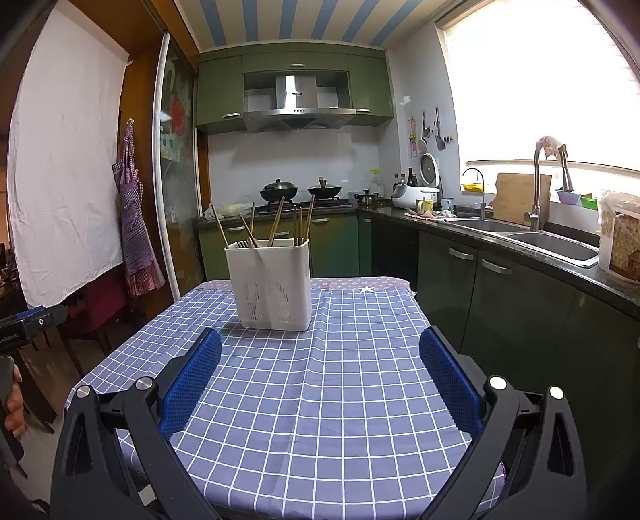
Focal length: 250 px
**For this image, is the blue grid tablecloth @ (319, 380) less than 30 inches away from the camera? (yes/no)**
Yes

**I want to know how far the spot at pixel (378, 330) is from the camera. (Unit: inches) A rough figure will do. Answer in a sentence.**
The depth of the spot at pixel (378, 330) is 17 inches.

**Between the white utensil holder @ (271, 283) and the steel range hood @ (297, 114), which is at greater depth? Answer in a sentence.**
Of the white utensil holder @ (271, 283) and the steel range hood @ (297, 114), the one with the larger depth is the steel range hood.

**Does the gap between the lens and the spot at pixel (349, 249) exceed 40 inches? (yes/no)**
Yes

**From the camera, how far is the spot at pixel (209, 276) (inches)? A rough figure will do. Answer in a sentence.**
The distance from the camera to the spot at pixel (209, 276) is 74 inches.

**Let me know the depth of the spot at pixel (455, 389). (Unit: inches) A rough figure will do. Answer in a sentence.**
The spot at pixel (455, 389) appears at a camera distance of 3 inches.

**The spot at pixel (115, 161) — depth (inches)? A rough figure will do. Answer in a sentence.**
From the viewpoint of this photo, the spot at pixel (115, 161) is 40 inches away.

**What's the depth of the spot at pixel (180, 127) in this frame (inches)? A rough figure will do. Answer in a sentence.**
The estimated depth of the spot at pixel (180, 127) from the camera is 56 inches.

